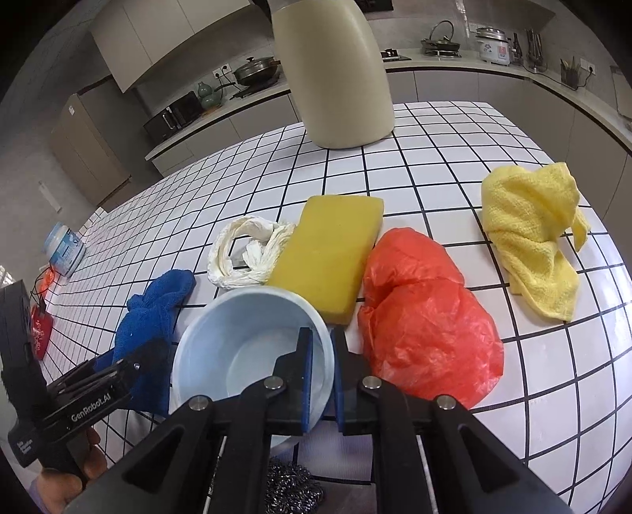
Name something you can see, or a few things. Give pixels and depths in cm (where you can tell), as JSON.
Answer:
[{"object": "crumpled blue cloth", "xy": [150, 316], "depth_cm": 17.7}, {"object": "red plastic bag", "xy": [427, 324], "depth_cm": 8.8}, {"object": "tall beige container", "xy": [336, 75], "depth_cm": 20.1}, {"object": "pale blue bowl", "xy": [252, 348], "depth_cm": 13.9}, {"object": "blue-labelled tub", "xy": [65, 248]}, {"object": "white rag", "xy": [245, 253]}]

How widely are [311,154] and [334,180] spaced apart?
86mm

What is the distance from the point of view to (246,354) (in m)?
0.14

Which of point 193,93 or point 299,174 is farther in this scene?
point 193,93

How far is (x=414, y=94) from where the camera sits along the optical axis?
108.1 centimetres

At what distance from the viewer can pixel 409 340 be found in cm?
8.7

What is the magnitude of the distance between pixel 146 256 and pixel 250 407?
334 mm

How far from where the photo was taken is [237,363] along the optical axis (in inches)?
5.35

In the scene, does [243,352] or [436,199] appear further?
[436,199]

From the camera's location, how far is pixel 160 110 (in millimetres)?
1596

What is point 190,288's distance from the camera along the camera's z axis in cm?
21.3

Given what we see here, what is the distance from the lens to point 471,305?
90 mm

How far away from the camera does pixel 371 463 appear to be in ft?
0.32

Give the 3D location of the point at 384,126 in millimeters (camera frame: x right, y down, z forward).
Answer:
(84, -183, 259)

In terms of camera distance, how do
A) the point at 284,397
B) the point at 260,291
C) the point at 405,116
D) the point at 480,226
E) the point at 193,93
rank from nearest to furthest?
the point at 284,397 → the point at 260,291 → the point at 480,226 → the point at 405,116 → the point at 193,93

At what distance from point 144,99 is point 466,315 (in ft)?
9.20

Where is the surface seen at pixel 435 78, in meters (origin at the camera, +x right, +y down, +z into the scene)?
(0.696, -1.132, 0.954)

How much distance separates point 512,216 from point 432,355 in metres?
0.11
